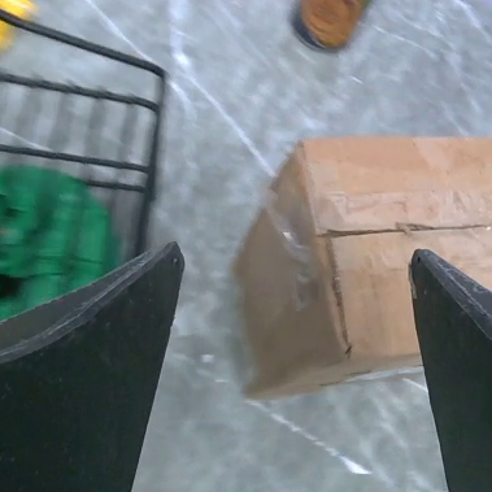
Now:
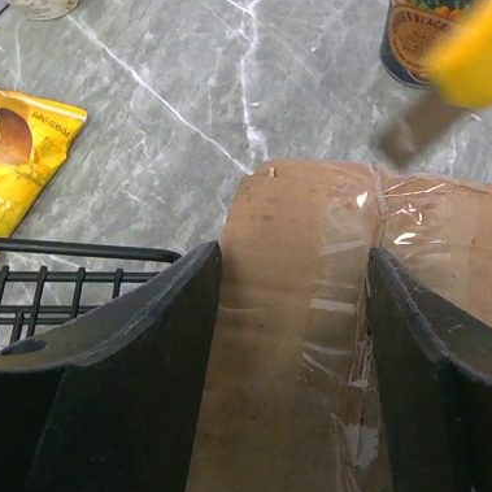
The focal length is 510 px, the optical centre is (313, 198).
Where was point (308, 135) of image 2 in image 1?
[226, 67]
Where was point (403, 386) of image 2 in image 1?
on the gripper
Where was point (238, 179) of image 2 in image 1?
hidden
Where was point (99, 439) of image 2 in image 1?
on the gripper
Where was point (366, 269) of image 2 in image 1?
moved
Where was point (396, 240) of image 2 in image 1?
moved
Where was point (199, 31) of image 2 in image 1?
out of view
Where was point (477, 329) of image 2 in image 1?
on the gripper
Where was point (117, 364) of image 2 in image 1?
on the gripper
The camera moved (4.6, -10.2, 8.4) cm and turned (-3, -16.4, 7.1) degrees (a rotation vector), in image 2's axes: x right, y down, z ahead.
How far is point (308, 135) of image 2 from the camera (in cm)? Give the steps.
In image 1: (226, 67)
Lens distortion: small
With the camera's turn undone = (226, 67) rotated by (3, 16.4, -7.1) degrees = (355, 43)
Disparity in y = 43 − 135 = -92 px
Pixels from centre = 43 − 198 = -155 px
Depth = (focal length × move down − pixels from centre × move ahead) / disparity = (510 × (-10.2) − (-155) × 8.4) / (-92) = (-5202 − (-1302)) / (-92) = -3900 / (-92) = 42.4 cm
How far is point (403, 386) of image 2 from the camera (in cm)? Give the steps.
In image 1: it moves with the camera, so can't triangulate
Estimated depth ≈ 9.2 cm
